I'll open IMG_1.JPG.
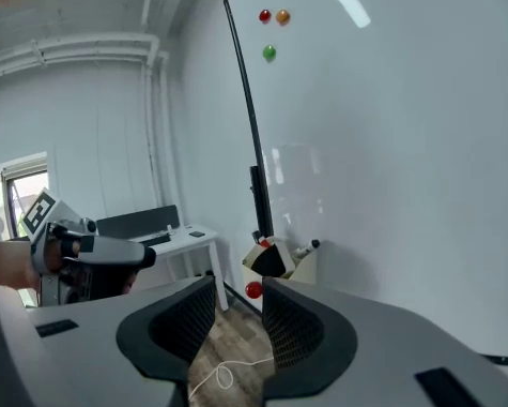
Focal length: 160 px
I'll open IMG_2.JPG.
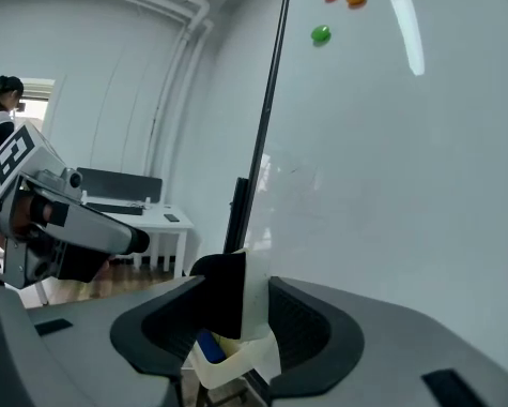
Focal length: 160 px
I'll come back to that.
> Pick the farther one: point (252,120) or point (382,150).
Given point (252,120) and point (382,150), the farther one from the lens is point (252,120).
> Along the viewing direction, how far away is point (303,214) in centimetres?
In this image, the depth of point (303,214) is roughly 17.8 centimetres.
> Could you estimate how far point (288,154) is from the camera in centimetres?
Point (288,154) is at a depth of 20.2 centimetres.
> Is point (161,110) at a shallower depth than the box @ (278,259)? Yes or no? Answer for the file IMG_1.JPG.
no
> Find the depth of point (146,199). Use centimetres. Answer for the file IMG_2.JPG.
The camera sees point (146,199) at a depth of 132.7 centimetres.
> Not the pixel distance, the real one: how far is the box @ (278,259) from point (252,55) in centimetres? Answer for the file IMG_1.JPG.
Straight-line distance, the box @ (278,259) to point (252,55): 43.2 centimetres.
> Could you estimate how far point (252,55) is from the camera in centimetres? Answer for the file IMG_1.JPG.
Point (252,55) appears at a camera distance of 28.8 centimetres.
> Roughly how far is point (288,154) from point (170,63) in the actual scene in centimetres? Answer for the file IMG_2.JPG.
distance from point (288,154) to point (170,63) is roughly 186.7 centimetres
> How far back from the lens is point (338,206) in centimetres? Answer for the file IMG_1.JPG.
The camera is separated from point (338,206) by 23.7 centimetres.
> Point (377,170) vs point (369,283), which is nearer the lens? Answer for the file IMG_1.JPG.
Between point (369,283) and point (377,170), the nearer to the camera turns out to be point (377,170).
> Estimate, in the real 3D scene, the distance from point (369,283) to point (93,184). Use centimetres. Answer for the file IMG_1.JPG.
A straight line from point (369,283) to point (93,184) would be 196.1 centimetres long.
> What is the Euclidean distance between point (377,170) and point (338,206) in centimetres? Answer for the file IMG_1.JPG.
The actual distance between point (377,170) and point (338,206) is close to 7.7 centimetres.
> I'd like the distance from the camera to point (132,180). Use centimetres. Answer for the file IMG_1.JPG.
Point (132,180) sits 135.4 centimetres from the camera.
